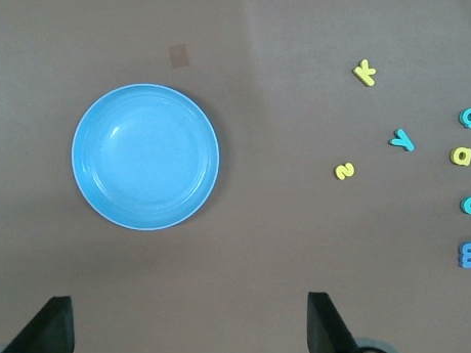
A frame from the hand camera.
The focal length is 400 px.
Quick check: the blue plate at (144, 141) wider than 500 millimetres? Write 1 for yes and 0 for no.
0
